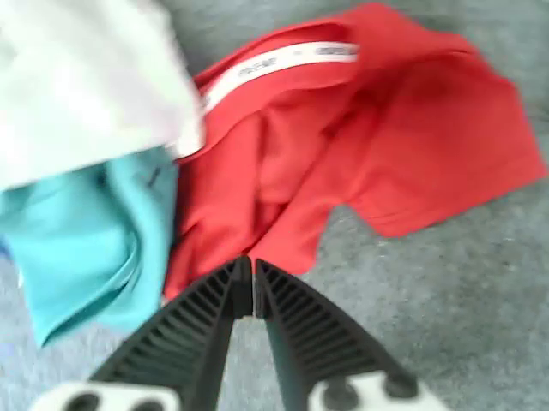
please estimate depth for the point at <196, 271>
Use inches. About 8.7in
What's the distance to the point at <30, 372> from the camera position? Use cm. About 28.7cm
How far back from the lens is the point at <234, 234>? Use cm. About 21.7cm
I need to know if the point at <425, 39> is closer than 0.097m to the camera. No
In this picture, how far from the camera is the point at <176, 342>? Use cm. About 8.9cm
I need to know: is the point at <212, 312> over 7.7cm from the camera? Yes
